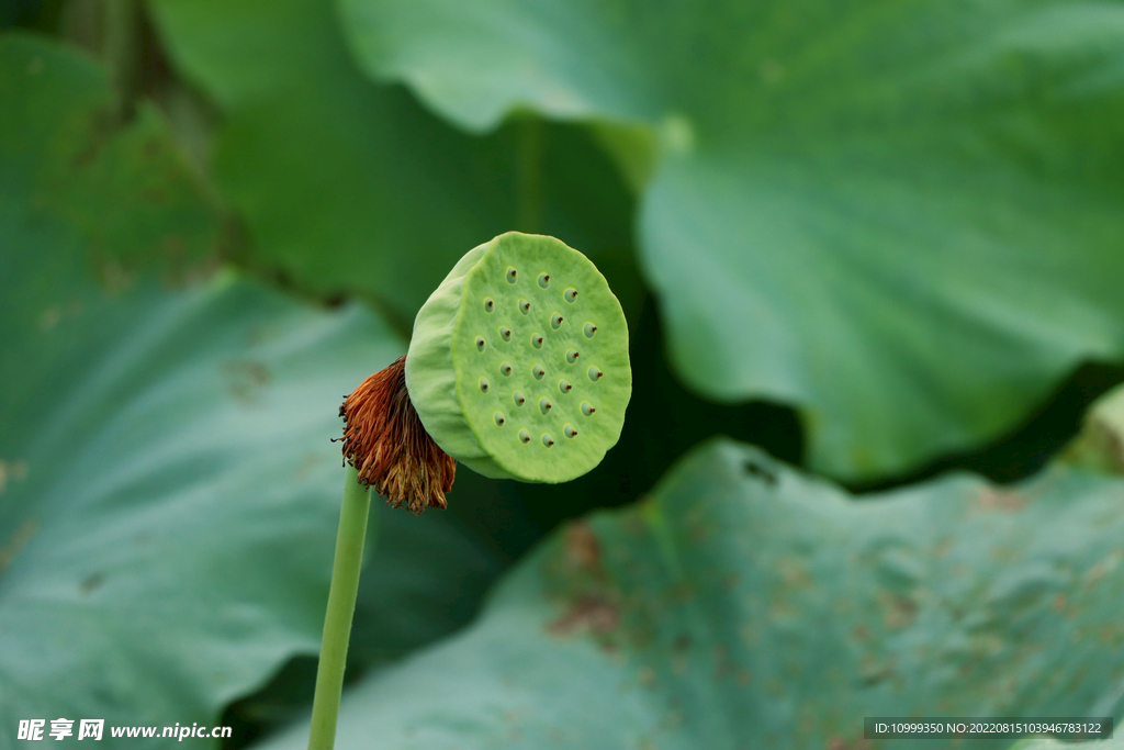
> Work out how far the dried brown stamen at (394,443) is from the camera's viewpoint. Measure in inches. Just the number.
17.9
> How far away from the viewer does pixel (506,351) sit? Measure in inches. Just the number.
16.5
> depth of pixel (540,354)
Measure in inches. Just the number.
16.7
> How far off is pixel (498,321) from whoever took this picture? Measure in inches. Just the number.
16.5
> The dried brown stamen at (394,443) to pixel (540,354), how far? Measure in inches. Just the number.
2.6
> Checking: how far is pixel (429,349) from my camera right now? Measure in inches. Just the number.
16.7
